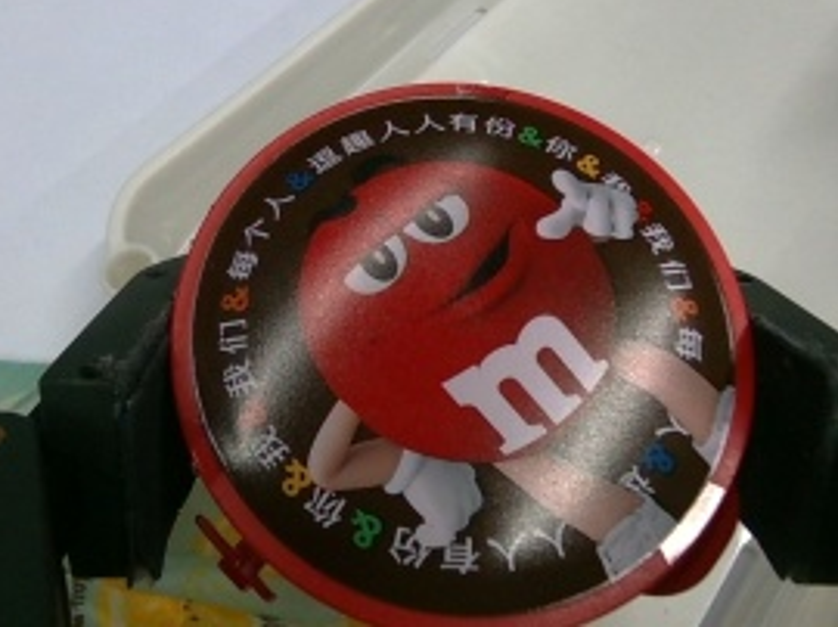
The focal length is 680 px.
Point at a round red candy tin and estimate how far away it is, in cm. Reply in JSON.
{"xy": [464, 370], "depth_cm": 7.4}
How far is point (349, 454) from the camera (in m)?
0.07
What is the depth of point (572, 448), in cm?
7.1
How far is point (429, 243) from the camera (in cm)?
8.0
